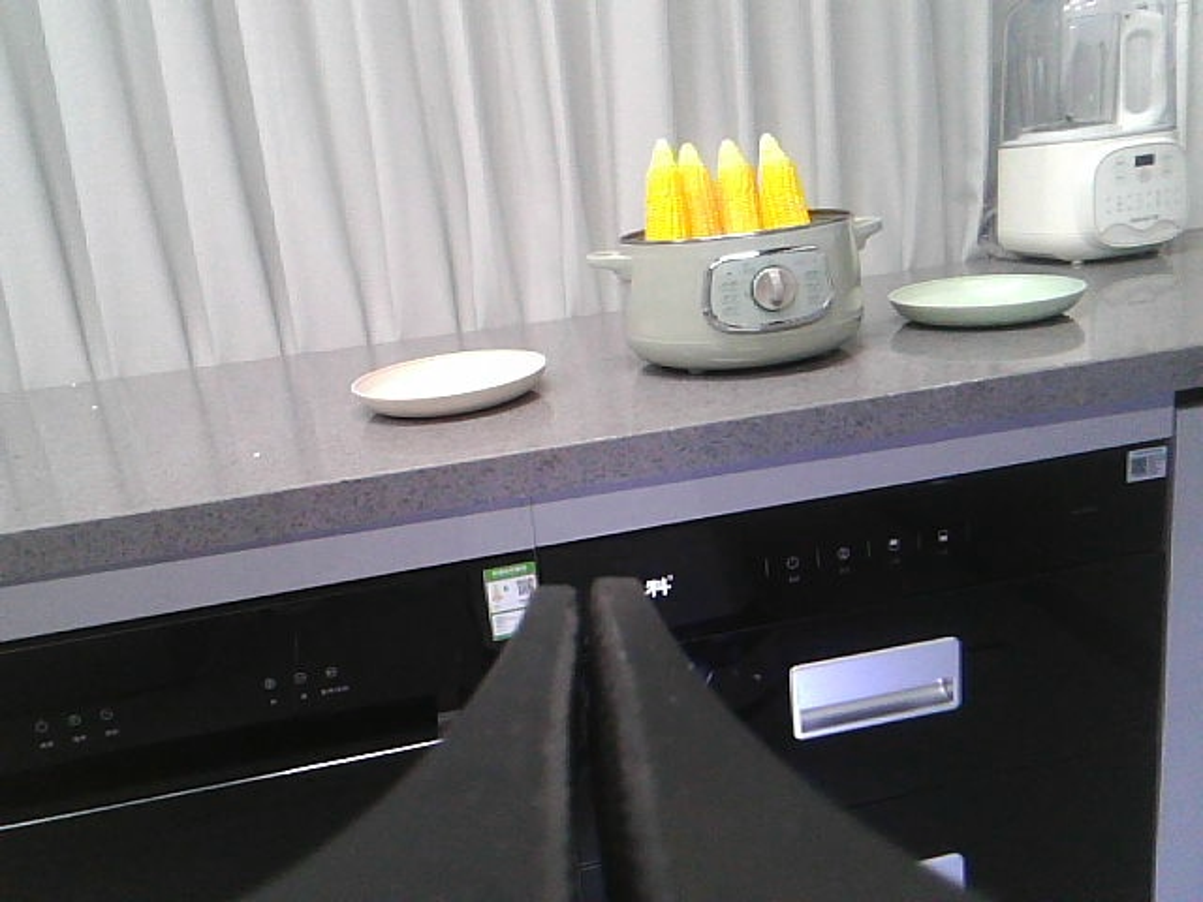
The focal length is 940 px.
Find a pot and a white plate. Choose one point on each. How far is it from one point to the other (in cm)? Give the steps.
Pot: pixel (758, 299), depth: about 84.5 cm
White plate: pixel (440, 374), depth: about 100.2 cm
Offset across the image: about 31.5 cm
Depth offset = 100.2 - 84.5 = 15.7 cm
Total distance = sqrt(offset across the image^2 + depth offset^2) = sqrt(31.5^2 + 15.7^2) = 35.2 cm
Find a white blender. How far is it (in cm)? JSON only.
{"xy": [1093, 160], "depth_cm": 121.3}
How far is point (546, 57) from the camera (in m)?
1.258
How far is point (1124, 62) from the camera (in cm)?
124.9
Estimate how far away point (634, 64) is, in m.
1.283
